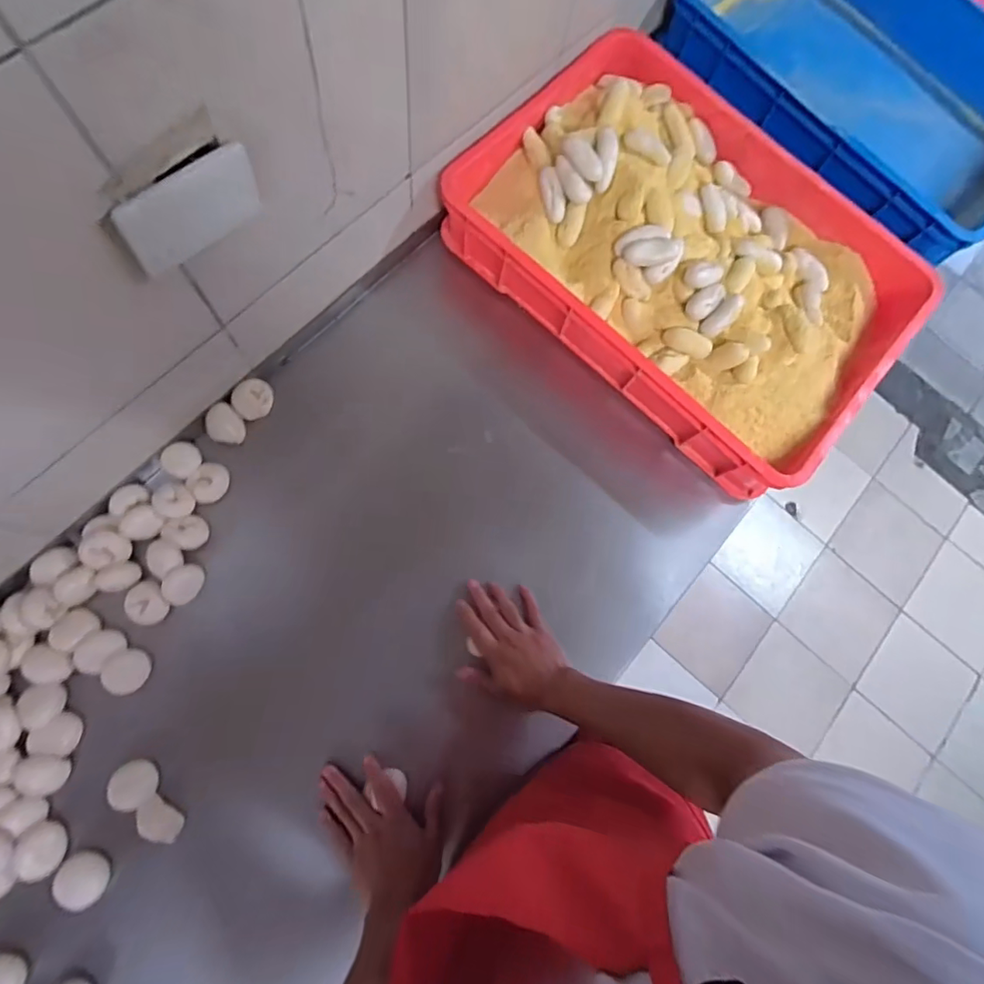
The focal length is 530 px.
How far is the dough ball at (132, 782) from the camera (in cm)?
58.5
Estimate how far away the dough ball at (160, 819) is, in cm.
58.5
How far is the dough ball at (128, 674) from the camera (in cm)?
60.9
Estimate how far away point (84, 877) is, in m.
0.554
